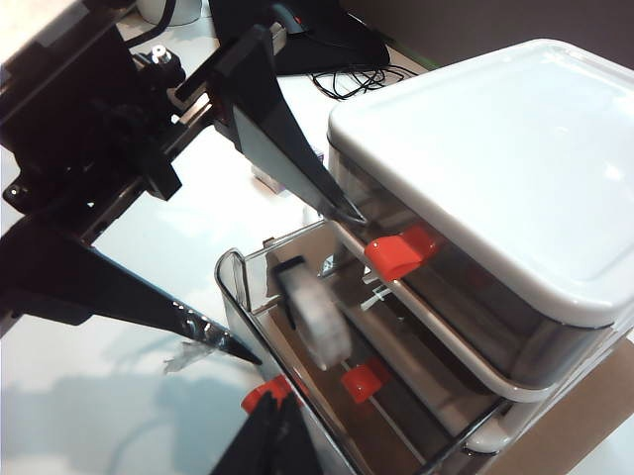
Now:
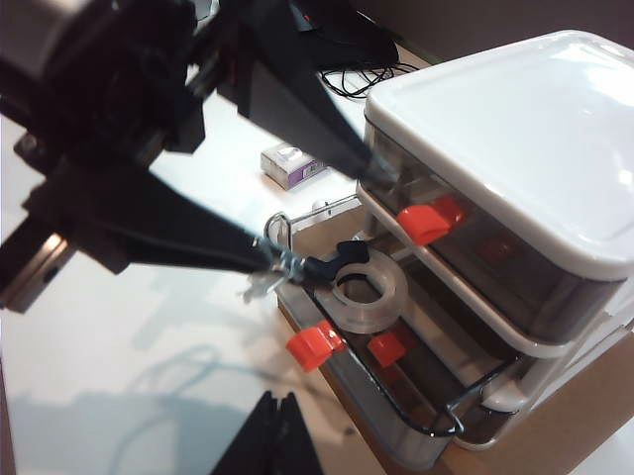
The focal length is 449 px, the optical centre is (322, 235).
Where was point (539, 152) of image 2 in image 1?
[517, 178]
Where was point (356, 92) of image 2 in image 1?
[347, 94]
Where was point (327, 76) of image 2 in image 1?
[318, 79]
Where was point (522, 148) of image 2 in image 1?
[499, 174]
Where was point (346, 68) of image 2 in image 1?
[337, 71]
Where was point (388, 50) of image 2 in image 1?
[380, 52]
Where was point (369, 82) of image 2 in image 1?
[359, 84]
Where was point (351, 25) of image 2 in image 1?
[342, 26]
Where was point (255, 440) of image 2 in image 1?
on the gripper
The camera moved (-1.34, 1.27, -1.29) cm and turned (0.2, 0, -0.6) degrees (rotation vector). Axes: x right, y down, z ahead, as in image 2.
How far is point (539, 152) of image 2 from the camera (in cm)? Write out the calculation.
Same point in image 1: (517, 178)
Lens distortion: small
With the camera's turn undone = (517, 178) rotated by (-0.2, 0, 0.6) degrees = (517, 182)
Shift in y = 182 - 152 = 30 px
Pixels from centre = 182 - 235 = -53 px
Depth = (focal length · move down - pixels from centre · move ahead) / shift = (449 · 1.27 - (-53) · (-1.29)) / 30 = (570.23 - 68.37) / 30 = 501.86 / 30 = 16.7 cm
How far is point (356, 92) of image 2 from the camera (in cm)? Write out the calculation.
Same point in image 1: (347, 94)
Lens distortion: small
With the camera's turn undone = (347, 94) rotated by (-0.2, 0, 0.6) degrees = (348, 96)
Shift in x = 348 - 356 = -8 px, too small to triangulate
Depth ≈ 71.9 cm
